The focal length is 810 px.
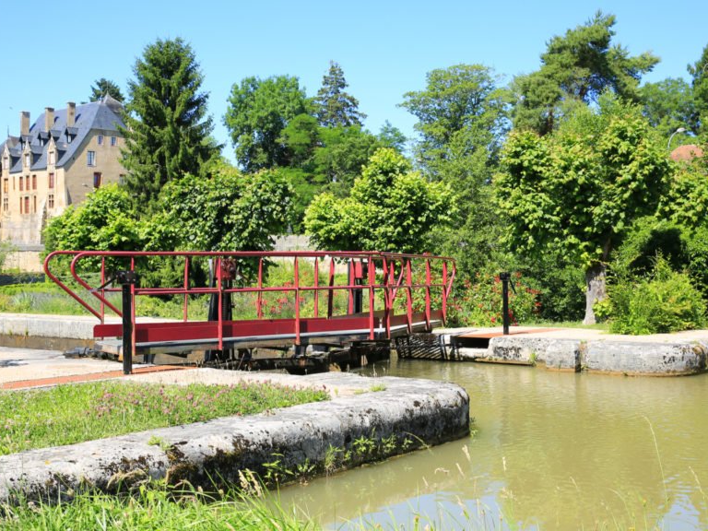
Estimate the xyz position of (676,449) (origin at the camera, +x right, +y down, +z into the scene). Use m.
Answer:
(2.82, 1.61, 7.17)

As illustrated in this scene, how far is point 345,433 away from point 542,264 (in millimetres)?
13937

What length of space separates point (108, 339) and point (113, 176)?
62.2 m

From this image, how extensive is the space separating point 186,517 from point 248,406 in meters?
2.87

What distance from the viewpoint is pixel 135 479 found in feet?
16.5

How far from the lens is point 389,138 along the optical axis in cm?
6346

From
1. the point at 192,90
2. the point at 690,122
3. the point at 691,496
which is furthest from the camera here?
the point at 690,122

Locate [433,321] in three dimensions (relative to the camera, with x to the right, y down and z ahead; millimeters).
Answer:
(1465, 1025, 14957)

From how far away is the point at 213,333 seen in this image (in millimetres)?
10252

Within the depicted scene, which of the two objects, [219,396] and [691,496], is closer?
[691,496]

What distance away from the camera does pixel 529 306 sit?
18.4 metres

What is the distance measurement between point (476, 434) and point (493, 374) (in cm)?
483

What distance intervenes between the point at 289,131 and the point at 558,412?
52536mm

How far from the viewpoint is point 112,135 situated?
69715 millimetres

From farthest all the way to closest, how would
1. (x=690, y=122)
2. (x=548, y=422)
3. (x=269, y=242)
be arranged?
1. (x=690, y=122)
2. (x=269, y=242)
3. (x=548, y=422)

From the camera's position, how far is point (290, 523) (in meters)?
3.60

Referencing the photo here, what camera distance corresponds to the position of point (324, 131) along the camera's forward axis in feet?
197

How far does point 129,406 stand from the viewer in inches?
259

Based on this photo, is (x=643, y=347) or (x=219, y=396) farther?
(x=643, y=347)

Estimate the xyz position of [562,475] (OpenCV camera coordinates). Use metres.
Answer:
(1.62, 1.63, 6.34)

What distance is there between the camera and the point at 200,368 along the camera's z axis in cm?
940

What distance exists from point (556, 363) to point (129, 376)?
6.95 m
